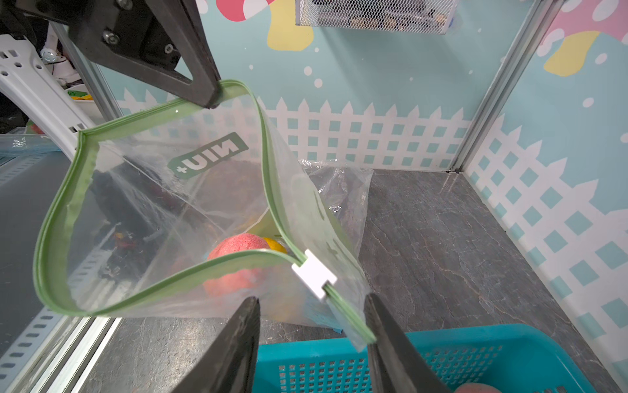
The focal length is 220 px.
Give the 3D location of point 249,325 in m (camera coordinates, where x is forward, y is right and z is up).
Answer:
(0.077, -0.021, -0.044)

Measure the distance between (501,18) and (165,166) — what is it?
26.49 inches

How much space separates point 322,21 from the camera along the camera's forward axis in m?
0.354

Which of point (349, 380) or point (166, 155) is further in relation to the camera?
point (349, 380)

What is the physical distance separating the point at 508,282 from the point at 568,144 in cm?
26.2

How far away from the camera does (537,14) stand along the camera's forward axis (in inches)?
17.43

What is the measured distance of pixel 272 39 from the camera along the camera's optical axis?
0.498 m

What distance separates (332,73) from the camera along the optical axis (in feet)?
1.767

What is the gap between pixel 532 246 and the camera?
45.9 cm

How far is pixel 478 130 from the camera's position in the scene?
59.2cm

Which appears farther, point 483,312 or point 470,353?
point 483,312

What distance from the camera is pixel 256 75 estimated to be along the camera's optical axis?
0.547 m

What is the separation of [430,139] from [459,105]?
10.3 cm

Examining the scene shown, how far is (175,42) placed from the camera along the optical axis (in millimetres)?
129

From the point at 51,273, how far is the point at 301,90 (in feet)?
1.796

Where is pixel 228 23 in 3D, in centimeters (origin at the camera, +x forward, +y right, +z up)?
(48.2, -17.8, 34.1)

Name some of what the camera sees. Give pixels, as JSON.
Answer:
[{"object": "white slider", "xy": [314, 274]}]

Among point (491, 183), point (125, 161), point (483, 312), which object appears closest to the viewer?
point (125, 161)
